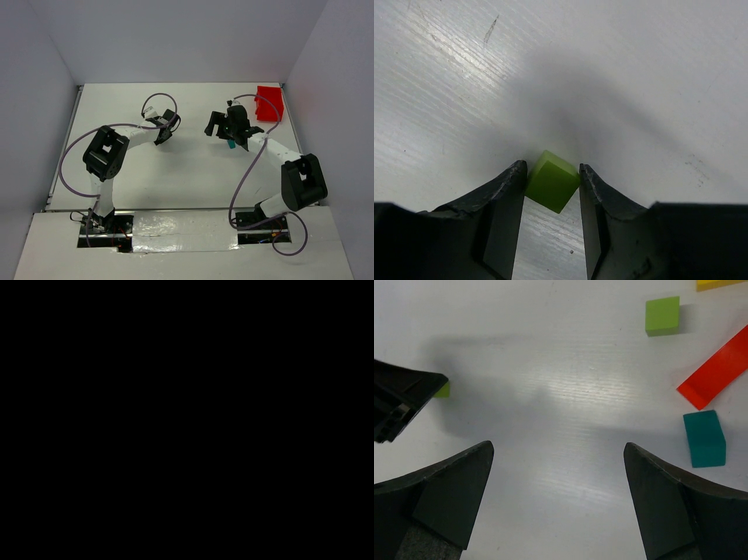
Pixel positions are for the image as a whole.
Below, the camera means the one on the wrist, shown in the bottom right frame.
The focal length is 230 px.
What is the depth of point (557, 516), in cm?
27.0
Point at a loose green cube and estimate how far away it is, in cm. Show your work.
Location: (662, 315)
Endpoints: (662, 298), (662, 335)
Size in pixels = 335 - 298 = 37 px
Real size ≈ 2.9 cm
Distance from the camera = focal length * real size / size in pixels = 230 * 2.9 / 37 = 18.0 cm
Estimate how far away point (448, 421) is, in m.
0.333
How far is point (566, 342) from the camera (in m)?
0.246
